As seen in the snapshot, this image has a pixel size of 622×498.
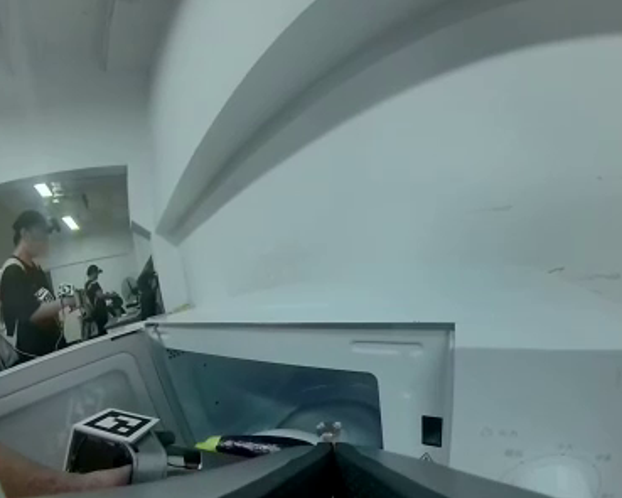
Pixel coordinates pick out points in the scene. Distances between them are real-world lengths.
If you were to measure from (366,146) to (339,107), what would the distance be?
132mm

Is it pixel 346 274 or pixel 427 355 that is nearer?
pixel 427 355

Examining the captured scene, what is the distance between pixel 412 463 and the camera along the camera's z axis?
0.065 metres

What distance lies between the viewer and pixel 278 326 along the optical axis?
0.546ft

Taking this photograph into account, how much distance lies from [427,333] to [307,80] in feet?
2.306

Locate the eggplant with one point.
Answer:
(243, 441)

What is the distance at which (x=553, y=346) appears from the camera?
0.059m

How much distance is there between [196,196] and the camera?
1.419 metres

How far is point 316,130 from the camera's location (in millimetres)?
646

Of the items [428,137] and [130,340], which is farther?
[428,137]

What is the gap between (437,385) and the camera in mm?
109

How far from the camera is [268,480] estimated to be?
0.191 ft

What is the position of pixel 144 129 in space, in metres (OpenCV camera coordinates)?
(-1.546, -1.187, 2.196)

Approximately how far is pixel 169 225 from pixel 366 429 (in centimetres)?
206.4

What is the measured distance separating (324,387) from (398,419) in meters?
0.358

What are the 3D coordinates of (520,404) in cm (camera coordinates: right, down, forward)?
(7.6, 5.2, 6.3)

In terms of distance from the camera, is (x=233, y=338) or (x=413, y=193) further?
(x=413, y=193)

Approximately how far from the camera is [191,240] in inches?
66.20

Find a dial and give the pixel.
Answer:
(568, 480)
